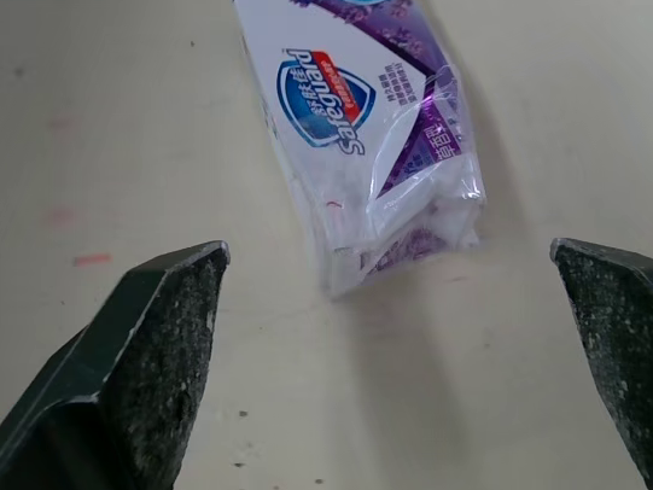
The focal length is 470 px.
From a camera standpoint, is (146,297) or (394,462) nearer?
(146,297)

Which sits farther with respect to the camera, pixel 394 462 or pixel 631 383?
pixel 394 462

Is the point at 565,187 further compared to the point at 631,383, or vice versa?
the point at 565,187

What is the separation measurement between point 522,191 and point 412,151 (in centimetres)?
6.5

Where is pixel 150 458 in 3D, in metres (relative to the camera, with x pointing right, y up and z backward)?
(-0.025, -0.030, -0.068)

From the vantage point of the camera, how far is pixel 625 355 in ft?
0.250

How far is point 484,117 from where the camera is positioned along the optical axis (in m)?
0.188

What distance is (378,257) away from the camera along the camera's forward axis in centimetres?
13.4

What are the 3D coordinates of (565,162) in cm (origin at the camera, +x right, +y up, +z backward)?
(9.6, 3.3, -18.3)

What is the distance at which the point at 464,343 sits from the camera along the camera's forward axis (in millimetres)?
152

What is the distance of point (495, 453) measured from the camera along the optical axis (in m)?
0.138

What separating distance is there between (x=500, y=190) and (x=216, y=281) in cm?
12.2

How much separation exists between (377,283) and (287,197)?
4.4 cm

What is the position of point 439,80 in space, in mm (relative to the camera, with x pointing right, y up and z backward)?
(36, 52, -145)

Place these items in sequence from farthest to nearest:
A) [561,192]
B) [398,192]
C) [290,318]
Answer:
[561,192], [290,318], [398,192]

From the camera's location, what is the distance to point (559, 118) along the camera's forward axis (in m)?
0.191

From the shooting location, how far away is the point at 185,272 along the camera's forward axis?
81 millimetres

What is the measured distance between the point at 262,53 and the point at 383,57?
0.038 meters

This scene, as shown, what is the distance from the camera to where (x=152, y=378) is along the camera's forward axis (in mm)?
69

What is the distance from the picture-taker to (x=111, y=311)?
6.8cm

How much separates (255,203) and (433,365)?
3.17 inches

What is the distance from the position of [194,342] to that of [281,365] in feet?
0.215

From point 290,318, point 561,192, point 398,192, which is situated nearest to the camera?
point 398,192
